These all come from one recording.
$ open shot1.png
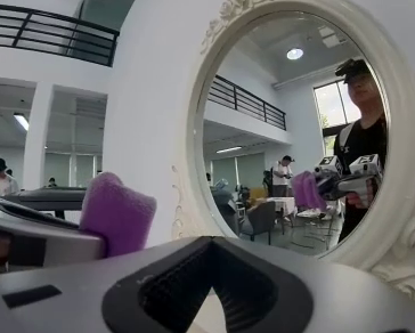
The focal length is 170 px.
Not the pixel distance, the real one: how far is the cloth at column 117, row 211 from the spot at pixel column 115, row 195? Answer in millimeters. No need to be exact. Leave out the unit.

14

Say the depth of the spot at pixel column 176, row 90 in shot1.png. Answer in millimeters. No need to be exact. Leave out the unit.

572

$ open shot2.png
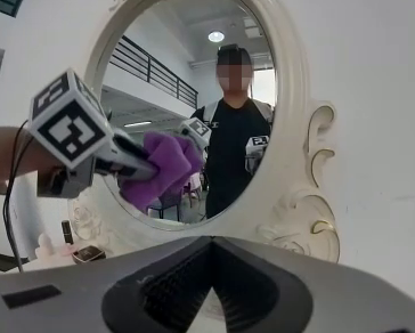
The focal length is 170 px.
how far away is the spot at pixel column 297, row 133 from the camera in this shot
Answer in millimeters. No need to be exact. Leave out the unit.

222

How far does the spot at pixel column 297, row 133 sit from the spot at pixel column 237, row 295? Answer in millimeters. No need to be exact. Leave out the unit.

216

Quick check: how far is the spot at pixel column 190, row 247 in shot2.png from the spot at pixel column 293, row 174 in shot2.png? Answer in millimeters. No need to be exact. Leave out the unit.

197

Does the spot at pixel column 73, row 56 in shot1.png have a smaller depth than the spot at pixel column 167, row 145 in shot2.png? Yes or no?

no

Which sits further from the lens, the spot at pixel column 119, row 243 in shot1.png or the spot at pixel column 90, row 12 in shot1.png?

spot at pixel column 90, row 12 in shot1.png

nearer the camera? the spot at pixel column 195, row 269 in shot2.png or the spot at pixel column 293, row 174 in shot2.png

spot at pixel column 195, row 269 in shot2.png

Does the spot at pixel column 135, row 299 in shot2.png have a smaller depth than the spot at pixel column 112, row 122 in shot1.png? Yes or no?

yes

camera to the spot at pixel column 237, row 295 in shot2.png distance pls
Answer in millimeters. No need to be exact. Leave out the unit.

75

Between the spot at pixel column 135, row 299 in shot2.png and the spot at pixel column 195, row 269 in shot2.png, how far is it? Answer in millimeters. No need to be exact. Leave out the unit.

44

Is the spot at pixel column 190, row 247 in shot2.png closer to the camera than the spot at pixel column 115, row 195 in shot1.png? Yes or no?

yes

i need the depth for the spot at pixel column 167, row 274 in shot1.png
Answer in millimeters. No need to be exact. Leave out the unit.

65

